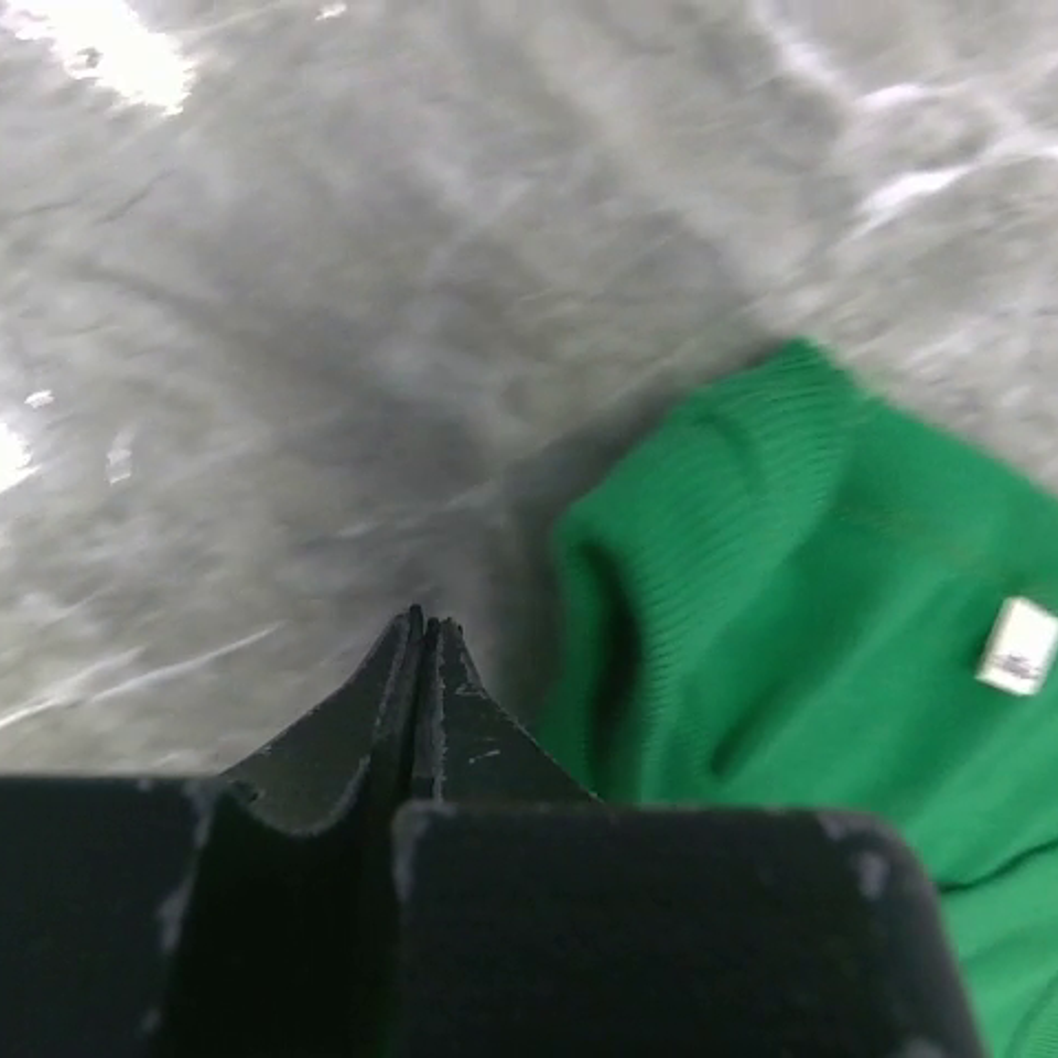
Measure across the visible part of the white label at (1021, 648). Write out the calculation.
Actual span ≈ 1.9 cm
Edges: (1005, 691), (1038, 607)
Span in the image = √((1038 − 1005)² + (691 − 607)²) = 90 px
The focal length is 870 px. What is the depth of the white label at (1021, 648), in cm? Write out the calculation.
Distance from the camera = focal length × actual span / span in the image = 870 × 1.9 / 90 = 18.4 cm
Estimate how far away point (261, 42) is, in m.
0.12
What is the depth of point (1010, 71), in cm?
14.5
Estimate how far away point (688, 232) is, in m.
0.14
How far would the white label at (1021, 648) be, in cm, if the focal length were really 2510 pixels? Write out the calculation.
Distance from the camera = focal length × actual span / span in the image = 2510 × 1.9 / 90 = 53.0 cm
